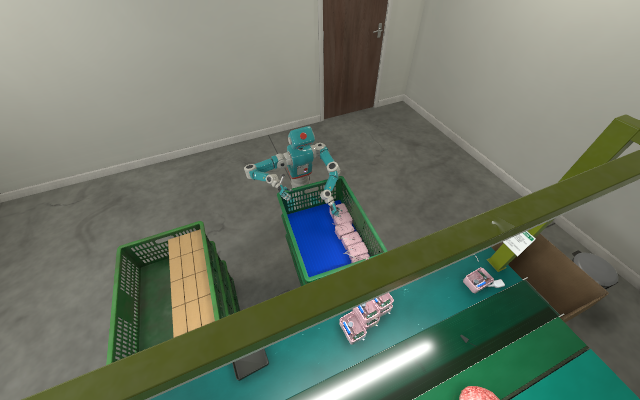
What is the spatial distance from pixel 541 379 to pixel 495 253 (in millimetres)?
550

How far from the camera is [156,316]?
152.8 cm

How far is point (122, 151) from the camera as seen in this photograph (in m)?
3.015

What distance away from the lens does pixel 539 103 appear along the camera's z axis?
93.59 inches

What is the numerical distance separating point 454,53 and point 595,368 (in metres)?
3.011

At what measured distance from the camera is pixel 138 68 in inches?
100.34

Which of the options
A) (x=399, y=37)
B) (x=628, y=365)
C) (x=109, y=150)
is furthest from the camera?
(x=399, y=37)

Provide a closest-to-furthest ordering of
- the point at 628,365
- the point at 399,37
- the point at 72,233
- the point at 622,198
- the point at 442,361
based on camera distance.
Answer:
1. the point at 442,361
2. the point at 628,365
3. the point at 622,198
4. the point at 72,233
5. the point at 399,37

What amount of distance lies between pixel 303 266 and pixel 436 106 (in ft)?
9.913

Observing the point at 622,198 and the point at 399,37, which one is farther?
the point at 399,37

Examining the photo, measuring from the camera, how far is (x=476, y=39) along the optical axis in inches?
107.59

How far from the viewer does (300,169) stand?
80.20 inches

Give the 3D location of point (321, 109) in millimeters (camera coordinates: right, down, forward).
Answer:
(20, -1207, 3631)

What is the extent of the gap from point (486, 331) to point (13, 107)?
153.78 inches

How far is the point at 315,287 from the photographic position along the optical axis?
0.493 meters

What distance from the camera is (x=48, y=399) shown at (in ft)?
1.283

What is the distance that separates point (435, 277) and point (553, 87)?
6.704ft

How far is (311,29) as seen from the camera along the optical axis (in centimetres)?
290.3

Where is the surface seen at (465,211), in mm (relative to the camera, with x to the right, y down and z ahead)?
(1424, 113, 2665)

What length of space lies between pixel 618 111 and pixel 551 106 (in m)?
0.439

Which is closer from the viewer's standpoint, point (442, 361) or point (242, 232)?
point (442, 361)

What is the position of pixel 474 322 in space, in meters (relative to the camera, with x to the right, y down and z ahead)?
(0.725, 0.575, 1.278)
